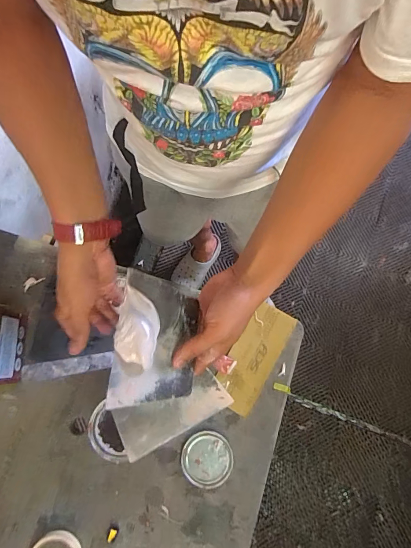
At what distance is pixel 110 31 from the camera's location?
0.243 meters

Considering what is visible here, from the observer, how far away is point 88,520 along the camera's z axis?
63.9 centimetres

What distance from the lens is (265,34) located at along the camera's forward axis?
0.242 meters

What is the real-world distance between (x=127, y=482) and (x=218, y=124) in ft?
2.168

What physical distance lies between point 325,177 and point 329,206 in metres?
0.030

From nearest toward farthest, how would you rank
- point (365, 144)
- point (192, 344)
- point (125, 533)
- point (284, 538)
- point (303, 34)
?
point (303, 34)
point (365, 144)
point (192, 344)
point (125, 533)
point (284, 538)

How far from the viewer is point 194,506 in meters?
0.650

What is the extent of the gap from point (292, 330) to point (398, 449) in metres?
0.935

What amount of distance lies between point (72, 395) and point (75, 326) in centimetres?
35.5

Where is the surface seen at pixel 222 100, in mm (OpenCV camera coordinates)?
(16, -165, 322)

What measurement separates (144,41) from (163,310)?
260 millimetres

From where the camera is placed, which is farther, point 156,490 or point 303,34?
point 156,490

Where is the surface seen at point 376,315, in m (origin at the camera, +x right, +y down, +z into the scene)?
(0.704, 0.169, 1.384)

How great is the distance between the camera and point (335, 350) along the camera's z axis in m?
1.358

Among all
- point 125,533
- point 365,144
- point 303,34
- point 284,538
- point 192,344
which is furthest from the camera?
point 284,538

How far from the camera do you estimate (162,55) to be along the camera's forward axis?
261mm

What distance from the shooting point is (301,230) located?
358mm

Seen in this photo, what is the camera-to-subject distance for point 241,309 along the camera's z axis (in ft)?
1.217

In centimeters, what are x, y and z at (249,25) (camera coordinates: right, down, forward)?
(3.1, -17.5, 23.6)

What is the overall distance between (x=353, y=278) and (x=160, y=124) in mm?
1275

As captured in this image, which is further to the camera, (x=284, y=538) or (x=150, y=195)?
(x=284, y=538)

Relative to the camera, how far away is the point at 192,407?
1.381ft

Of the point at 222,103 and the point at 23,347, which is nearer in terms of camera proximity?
the point at 222,103
